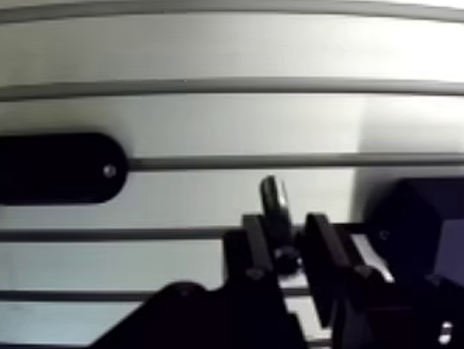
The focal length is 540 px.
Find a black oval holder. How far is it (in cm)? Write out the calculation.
Position in the image: (48, 168)
Endpoints: (50, 132), (50, 204)
Size in pixels = 204 - 132 = 72 px
True size: about 4.6 cm
Depth = focal length * true size / size in pixels = 540 * 4.6 / 72 = 34.5 cm
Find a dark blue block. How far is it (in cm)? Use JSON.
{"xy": [454, 245], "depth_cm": 29.1}
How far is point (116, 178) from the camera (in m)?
0.335
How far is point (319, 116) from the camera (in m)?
0.335
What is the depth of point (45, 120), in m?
0.334
